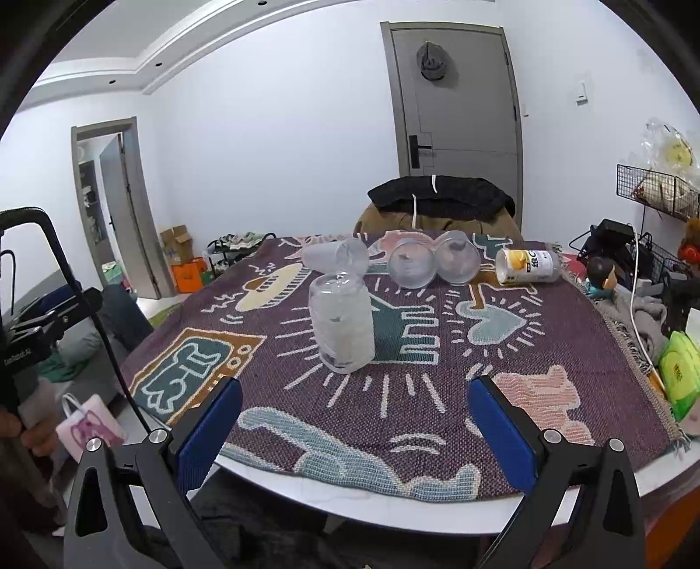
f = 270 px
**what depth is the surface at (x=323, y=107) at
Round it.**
1.56 meters.

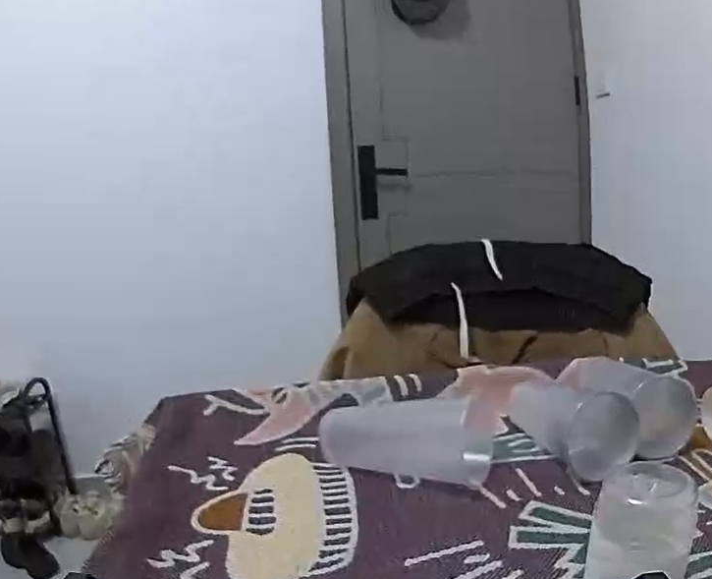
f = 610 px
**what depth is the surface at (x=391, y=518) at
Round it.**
0.47 meters.

